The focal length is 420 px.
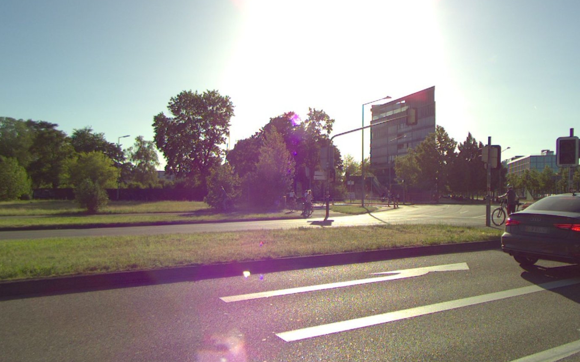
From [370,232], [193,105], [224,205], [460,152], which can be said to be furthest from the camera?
[460,152]

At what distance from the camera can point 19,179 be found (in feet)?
170

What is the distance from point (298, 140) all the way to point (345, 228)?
60117mm

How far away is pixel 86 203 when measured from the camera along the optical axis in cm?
2574

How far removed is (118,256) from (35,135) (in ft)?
266

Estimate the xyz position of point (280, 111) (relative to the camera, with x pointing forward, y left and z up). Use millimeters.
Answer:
(78188, 1784, 12334)

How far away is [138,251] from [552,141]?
14065 millimetres

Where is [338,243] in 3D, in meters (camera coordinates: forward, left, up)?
(8.90, -1.02, -1.27)

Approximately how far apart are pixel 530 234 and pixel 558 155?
9.62 meters

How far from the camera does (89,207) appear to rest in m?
26.1

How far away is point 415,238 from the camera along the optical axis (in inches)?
395

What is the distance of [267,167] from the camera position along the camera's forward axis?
3663cm

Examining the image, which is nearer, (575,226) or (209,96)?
(575,226)

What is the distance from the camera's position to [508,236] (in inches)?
281

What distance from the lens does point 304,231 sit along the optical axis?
37.8 feet

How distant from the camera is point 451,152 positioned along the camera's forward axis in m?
77.3

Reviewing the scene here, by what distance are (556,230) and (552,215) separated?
9.0 inches

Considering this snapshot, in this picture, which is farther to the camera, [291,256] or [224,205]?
[224,205]

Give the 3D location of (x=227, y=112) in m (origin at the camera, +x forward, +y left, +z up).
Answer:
(77.65, 11.49, 12.23)

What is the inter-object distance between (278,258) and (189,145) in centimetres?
6843

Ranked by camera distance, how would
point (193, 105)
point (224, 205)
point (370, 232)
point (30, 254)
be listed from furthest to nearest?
point (193, 105)
point (224, 205)
point (370, 232)
point (30, 254)

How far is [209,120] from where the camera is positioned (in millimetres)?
72799

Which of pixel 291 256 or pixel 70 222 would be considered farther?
pixel 70 222
